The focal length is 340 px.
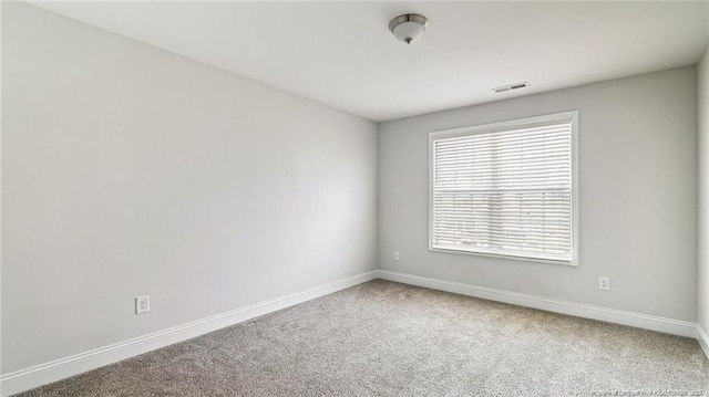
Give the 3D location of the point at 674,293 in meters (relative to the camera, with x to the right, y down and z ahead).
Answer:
(2.81, 0.84, 2.95)

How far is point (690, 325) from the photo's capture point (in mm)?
2859

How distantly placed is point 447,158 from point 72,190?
150 inches

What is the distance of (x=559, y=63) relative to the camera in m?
2.88

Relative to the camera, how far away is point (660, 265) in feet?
9.86

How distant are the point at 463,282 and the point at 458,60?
2642 mm

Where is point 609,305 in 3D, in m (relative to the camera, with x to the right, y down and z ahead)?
(2.47, 1.04, 3.24)

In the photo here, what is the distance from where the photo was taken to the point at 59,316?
2166 millimetres

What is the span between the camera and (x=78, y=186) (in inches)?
88.6

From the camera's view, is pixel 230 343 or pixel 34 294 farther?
pixel 230 343

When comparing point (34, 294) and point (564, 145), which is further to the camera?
point (564, 145)

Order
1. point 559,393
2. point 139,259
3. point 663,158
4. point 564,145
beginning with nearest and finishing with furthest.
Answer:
point 559,393, point 139,259, point 663,158, point 564,145

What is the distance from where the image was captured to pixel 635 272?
10.2 ft

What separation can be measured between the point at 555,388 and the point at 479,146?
2772 millimetres

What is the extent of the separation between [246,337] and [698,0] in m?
3.88

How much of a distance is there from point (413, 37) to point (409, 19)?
0.15 m

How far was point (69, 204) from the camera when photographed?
221 centimetres

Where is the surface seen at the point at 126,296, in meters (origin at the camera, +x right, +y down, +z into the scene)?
(-1.68, 0.73, 2.47)

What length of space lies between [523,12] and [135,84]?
2.77 meters

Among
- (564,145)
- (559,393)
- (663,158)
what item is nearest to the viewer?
(559,393)

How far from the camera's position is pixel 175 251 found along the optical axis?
9.01 ft

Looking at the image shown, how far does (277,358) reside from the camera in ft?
8.09
